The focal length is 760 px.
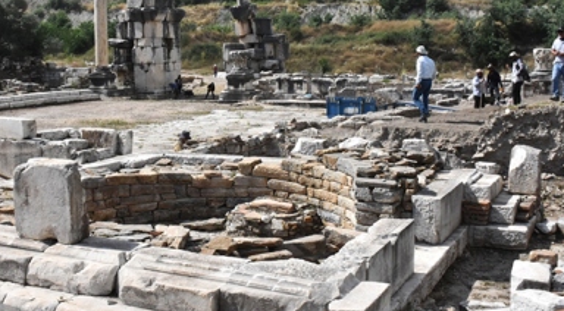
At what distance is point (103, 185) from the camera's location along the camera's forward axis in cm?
850

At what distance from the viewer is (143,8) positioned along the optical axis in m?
24.7

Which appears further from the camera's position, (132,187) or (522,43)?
(522,43)

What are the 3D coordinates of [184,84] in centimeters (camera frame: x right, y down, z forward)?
(-390, -284, 3007)

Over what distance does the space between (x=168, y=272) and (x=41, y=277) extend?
105 cm

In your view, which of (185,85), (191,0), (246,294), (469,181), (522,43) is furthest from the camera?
(191,0)

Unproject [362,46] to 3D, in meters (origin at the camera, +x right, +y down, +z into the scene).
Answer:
(4.14, -5.69, 39.68)

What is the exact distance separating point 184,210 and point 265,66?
18.1 m

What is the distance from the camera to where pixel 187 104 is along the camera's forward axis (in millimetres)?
23005

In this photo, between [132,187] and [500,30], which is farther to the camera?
[500,30]

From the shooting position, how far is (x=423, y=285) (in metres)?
6.30

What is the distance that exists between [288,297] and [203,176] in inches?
170

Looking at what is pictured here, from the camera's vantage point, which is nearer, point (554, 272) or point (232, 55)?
point (554, 272)

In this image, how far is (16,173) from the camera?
19.4 ft

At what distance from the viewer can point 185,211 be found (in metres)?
8.94

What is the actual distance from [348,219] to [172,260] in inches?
118

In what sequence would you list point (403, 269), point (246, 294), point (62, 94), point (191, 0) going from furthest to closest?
point (191, 0) → point (62, 94) → point (403, 269) → point (246, 294)

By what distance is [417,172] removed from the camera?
27.3ft

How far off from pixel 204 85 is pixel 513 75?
16685mm

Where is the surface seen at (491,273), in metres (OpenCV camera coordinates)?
(1.90, 1.07, 7.13)

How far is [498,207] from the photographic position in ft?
26.3

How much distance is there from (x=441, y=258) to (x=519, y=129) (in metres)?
4.71

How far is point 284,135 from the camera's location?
13.5 m
